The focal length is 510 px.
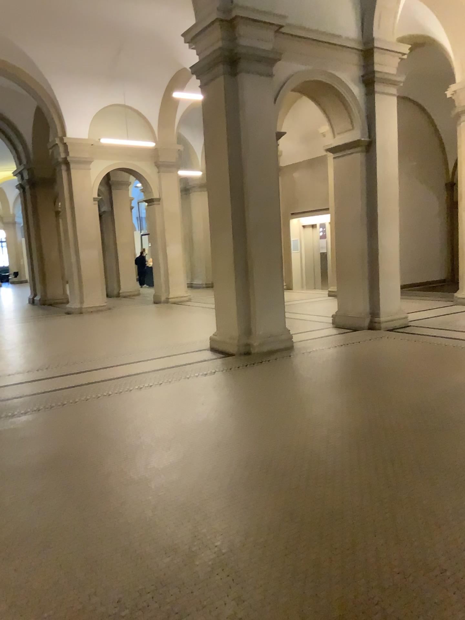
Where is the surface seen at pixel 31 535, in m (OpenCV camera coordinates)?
(-1.12, 1.30, 2.88)

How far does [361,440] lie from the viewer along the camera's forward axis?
3.90 metres

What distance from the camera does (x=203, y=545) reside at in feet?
8.83

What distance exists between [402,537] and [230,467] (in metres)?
1.30

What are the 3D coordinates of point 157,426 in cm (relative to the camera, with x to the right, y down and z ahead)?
(-65, 108, 450)

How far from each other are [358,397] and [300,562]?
8.30 feet

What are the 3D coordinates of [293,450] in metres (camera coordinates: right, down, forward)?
(0.46, 1.09, 3.81)

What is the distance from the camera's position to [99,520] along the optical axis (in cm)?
299

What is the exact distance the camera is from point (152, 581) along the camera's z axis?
2.41 meters

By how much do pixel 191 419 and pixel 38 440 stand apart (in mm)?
1306

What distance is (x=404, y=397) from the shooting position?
474 cm

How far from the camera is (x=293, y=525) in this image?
2.82 m

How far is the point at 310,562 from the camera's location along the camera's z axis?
2.50 metres

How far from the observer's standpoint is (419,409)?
443cm

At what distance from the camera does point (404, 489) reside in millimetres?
3154

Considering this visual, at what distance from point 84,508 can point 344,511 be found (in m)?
1.56
